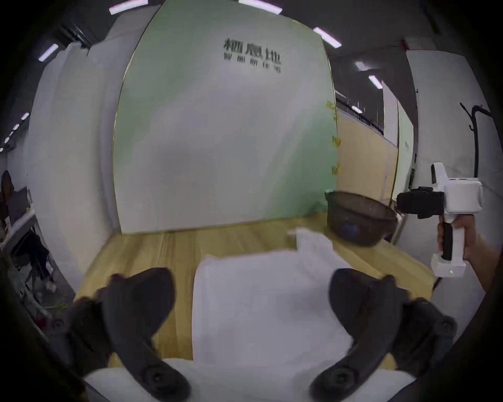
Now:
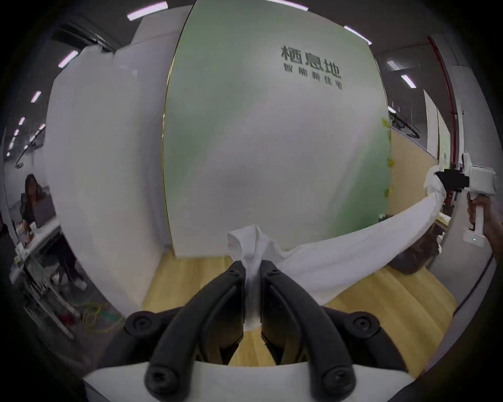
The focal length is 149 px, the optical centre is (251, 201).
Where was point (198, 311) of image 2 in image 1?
on the gripper
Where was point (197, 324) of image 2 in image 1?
on the gripper
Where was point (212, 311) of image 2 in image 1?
on the gripper
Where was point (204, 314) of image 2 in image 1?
on the gripper
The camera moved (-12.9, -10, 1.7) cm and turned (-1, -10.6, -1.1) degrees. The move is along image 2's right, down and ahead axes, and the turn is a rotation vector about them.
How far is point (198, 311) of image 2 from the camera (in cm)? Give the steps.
Same point in image 1: it moves with the camera, so can't triangulate
Depth by eye ~ 5.2 cm
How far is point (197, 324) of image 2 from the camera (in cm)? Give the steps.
Same point in image 1: it moves with the camera, so can't triangulate
Depth by eye ~ 4.4 cm
